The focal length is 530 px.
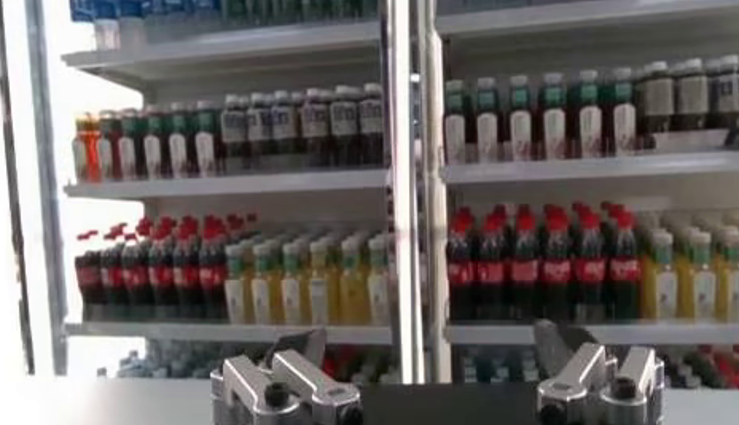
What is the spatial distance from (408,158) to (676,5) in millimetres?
646

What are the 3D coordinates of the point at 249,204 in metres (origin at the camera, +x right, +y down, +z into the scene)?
(-0.361, -0.023, 1.655)

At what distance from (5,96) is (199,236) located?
1.812 feet

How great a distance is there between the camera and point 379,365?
4.525 feet

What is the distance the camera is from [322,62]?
1475 mm

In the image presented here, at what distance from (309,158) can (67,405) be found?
0.746m

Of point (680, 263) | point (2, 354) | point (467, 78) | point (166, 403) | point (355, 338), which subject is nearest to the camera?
point (166, 403)

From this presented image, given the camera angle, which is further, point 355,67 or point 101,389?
point 355,67

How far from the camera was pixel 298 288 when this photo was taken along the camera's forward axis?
127.5cm

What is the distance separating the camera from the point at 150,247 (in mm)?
1408

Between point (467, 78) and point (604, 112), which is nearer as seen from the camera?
point (604, 112)

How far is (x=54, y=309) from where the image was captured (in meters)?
2.183

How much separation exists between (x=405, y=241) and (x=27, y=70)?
1473 mm

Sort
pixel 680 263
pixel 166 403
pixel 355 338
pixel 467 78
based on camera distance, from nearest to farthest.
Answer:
pixel 166 403
pixel 680 263
pixel 355 338
pixel 467 78

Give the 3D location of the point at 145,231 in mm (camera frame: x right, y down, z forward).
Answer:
(-612, 54, 1518)

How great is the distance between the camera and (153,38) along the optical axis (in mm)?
1444

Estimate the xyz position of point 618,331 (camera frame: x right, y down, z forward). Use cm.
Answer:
(52.1, 24.9, 105.2)

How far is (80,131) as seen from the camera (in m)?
1.460

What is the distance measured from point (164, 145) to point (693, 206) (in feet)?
4.551

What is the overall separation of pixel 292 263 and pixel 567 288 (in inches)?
25.13

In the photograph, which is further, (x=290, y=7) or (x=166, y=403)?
(x=290, y=7)

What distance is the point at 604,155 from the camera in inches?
44.02

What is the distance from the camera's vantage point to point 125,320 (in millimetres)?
1396
